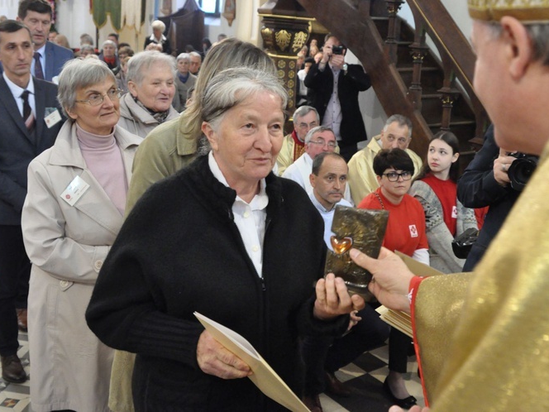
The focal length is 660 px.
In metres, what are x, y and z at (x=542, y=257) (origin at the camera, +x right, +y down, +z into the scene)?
(0.29, 0.05, 0.70)

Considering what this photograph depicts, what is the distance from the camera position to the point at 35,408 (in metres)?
3.13

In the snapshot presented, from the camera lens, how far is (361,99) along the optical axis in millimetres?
8746

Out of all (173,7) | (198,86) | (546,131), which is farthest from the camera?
(173,7)

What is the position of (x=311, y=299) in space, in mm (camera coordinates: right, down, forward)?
(112, 283, 2014)

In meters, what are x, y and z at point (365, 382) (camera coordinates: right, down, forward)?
(0.59, 1.13, 4.24)

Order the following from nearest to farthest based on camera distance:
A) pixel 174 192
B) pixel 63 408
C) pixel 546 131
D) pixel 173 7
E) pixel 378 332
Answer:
1. pixel 546 131
2. pixel 174 192
3. pixel 63 408
4. pixel 378 332
5. pixel 173 7

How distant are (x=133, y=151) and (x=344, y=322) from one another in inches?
65.8

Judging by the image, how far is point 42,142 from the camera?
3.94m

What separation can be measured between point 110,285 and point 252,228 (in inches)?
17.7

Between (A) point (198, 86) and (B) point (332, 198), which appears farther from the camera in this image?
(B) point (332, 198)

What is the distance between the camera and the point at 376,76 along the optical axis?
700 centimetres

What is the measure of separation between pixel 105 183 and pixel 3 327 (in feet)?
4.82

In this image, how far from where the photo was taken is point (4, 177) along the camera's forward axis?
3795 millimetres

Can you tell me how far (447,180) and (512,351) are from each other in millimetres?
3928

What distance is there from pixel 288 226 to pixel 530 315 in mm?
1383

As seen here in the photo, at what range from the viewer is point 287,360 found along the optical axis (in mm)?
2045

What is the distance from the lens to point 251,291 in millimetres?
1926

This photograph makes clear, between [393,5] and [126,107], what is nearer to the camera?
[126,107]

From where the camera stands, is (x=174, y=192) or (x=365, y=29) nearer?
(x=174, y=192)

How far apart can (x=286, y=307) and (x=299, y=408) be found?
0.39 meters

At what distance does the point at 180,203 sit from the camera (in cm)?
196

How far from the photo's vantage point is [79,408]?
10.1ft
